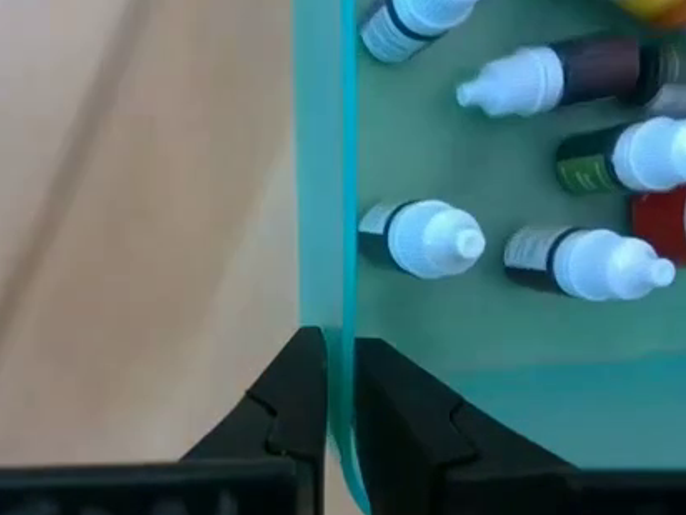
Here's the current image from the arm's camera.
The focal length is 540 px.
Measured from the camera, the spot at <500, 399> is 15.0 cm away.
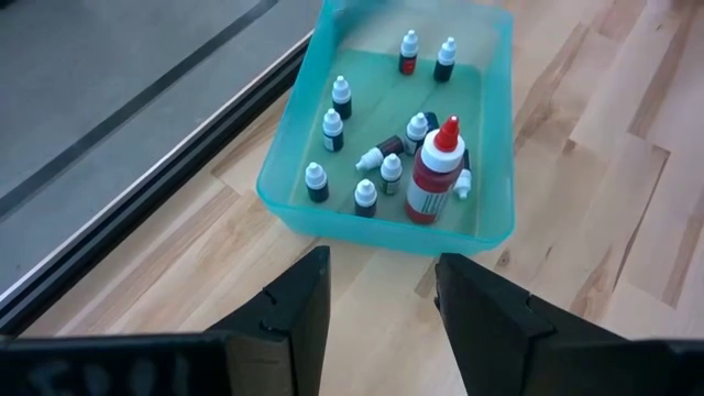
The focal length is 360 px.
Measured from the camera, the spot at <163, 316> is 28.4 cm away.
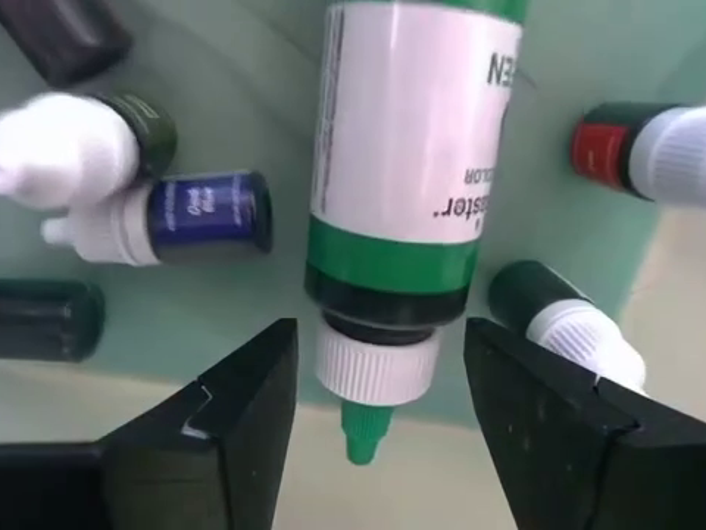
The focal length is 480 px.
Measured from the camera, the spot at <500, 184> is 11.8 cm away.
